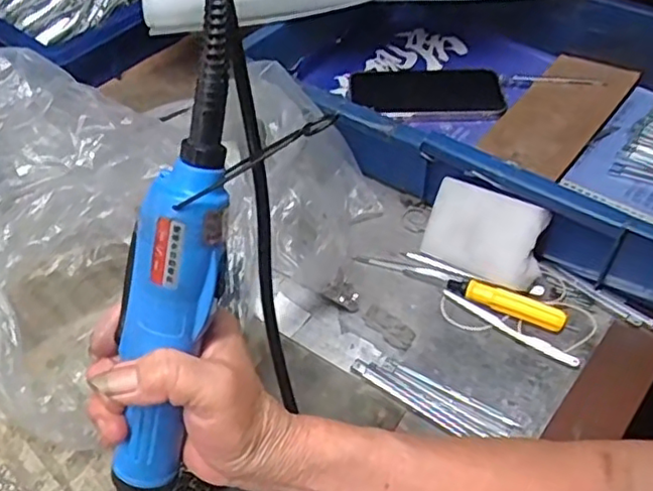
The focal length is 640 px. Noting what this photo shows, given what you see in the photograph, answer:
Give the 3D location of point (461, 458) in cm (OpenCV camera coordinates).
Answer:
(6.7, 10.6, 31.9)

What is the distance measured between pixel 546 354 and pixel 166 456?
263 mm

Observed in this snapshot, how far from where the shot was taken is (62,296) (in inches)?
18.96

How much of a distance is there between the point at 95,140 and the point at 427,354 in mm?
272

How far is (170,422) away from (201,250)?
96 mm

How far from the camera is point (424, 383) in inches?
16.80

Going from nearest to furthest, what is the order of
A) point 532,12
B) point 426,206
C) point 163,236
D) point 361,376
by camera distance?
point 163,236, point 361,376, point 426,206, point 532,12

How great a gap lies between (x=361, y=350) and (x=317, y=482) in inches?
5.77

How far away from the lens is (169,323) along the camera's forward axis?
27.6cm

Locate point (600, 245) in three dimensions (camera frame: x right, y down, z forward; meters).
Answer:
(0.182, 0.000, 0.439)

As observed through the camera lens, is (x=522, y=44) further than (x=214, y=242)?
Yes

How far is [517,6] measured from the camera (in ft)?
1.963

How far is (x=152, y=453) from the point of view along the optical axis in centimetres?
30.4

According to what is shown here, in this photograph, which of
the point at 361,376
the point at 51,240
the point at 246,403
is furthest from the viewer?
the point at 361,376

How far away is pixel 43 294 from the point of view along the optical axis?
48.2 cm

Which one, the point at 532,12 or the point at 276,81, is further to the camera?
the point at 532,12

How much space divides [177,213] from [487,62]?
1.698 feet

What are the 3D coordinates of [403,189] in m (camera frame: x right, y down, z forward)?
(0.064, -0.047, 0.538)

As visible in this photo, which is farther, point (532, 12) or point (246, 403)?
point (532, 12)

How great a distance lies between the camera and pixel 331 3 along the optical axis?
23.36 inches

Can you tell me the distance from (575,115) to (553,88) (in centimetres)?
3.6

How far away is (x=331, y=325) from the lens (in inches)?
18.24

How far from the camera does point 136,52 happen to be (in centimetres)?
63.2
